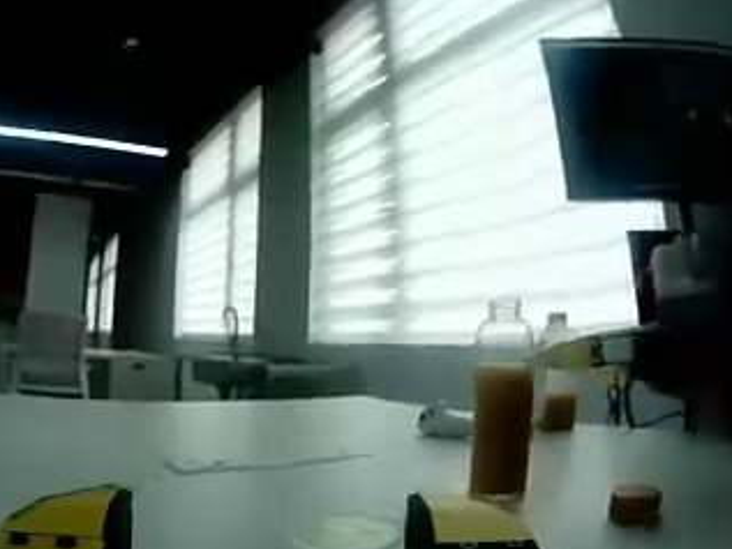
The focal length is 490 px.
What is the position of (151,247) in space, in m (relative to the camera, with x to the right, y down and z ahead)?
(-2.287, -0.297, 4.878)

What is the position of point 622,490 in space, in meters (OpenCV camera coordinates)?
(0.250, 0.192, 0.379)

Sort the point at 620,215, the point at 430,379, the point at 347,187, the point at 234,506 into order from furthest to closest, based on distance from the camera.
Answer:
1. the point at 347,187
2. the point at 430,379
3. the point at 620,215
4. the point at 234,506

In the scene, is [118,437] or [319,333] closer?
[118,437]

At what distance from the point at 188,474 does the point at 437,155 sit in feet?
5.557

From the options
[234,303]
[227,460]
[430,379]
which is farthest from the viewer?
[234,303]

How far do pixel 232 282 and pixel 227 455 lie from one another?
2878 mm

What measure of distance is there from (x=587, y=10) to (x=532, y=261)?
91.2cm

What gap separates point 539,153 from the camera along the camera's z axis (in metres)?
1.595

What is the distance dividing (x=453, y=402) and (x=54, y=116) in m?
3.842

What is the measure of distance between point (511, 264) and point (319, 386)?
1126 millimetres

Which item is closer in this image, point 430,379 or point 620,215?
point 620,215

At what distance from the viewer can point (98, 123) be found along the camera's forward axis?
3.645 m

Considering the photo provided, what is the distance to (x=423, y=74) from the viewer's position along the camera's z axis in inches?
81.07

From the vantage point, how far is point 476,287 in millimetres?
1759

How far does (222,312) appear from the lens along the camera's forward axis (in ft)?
11.460

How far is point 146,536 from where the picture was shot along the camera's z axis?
1.105 feet

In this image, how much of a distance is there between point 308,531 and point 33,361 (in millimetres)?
2920

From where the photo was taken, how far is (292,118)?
2912 millimetres

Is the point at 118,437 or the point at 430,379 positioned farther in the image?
the point at 430,379

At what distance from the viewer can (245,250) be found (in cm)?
328.2

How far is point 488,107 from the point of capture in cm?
177.4

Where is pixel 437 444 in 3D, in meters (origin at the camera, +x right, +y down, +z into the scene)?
(0.126, 0.274, 0.766)
